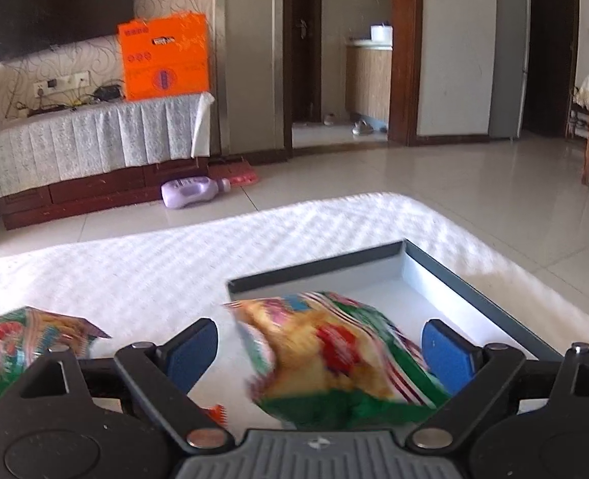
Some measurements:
How far from the camera would you say the surface at (x=223, y=9) is?
1.88 metres.
Which is nearer in depth, the surface at (x=314, y=77) or the surface at (x=512, y=234)?
The surface at (x=512, y=234).
How far does the camera sit from the surface at (x=387, y=185)?
2.05 metres.
Along the viewing direction, how far away is the surface at (x=181, y=350)?
0.11 metres.
